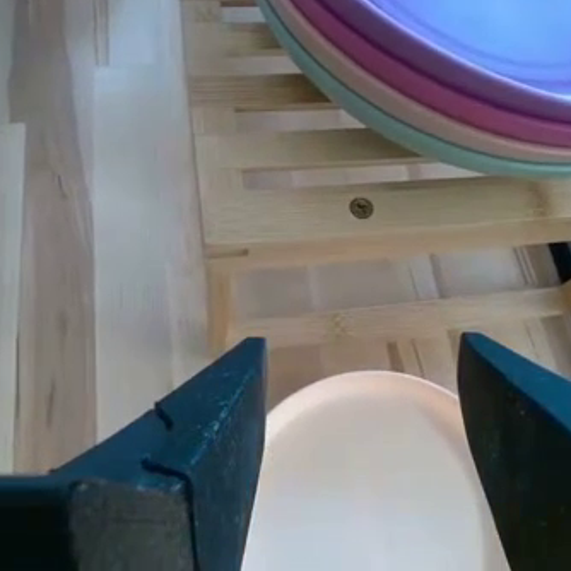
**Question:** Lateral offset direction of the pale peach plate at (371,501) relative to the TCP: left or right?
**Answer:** Right.

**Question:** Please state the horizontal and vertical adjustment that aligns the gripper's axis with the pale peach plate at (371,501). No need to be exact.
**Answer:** Right: 2 cm, down: 19 cm.

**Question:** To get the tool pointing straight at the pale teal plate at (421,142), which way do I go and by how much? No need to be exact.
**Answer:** Right: 2 cm, up: 3 cm.

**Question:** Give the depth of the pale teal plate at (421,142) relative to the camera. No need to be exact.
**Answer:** 18 cm.

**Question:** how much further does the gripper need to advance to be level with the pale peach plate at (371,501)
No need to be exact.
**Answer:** 16 cm.

